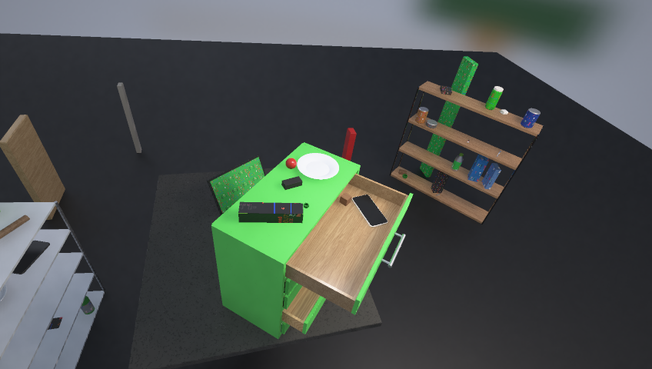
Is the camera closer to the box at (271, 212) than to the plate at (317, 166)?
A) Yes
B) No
A)
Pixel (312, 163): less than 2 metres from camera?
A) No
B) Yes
B)
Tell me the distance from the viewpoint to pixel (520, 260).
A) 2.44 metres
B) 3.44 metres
A)
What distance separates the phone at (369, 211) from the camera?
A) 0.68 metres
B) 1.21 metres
B)
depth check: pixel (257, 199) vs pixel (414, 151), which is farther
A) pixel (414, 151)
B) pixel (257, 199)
A)
